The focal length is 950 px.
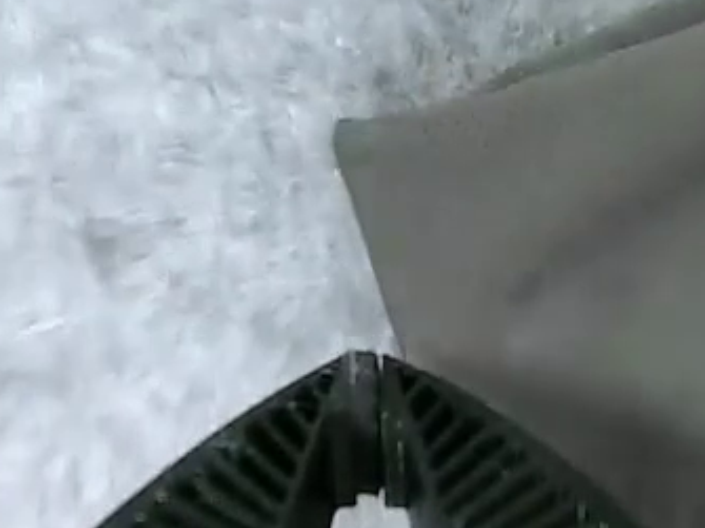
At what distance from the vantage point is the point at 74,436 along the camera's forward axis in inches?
5.87

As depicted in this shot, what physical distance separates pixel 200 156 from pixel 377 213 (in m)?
0.03

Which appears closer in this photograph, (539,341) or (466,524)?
(466,524)

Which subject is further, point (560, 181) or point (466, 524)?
point (560, 181)

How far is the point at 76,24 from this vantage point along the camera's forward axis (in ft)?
0.46

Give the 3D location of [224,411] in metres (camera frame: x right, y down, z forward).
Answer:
(-0.019, 0.022, 0.147)

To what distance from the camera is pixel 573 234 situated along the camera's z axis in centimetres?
13.2

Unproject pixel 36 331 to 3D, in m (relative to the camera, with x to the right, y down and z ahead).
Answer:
(-0.047, 0.010, 0.147)

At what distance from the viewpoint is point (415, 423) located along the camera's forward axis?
4.58 inches

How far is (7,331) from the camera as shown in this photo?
5.79 inches

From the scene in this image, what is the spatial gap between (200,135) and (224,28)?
16mm

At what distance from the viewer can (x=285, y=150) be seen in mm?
140

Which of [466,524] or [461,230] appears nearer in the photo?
[466,524]

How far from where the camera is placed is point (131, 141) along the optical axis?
0.464 feet

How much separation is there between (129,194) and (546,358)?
65 millimetres

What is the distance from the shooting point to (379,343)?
0.463 ft

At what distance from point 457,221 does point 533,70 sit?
2.5cm

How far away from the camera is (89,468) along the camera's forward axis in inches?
5.89

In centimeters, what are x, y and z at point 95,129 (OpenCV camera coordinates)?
(-3.7, -2.0, 14.1)

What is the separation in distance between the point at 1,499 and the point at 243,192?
0.198 feet

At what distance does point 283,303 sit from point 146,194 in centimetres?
2.6
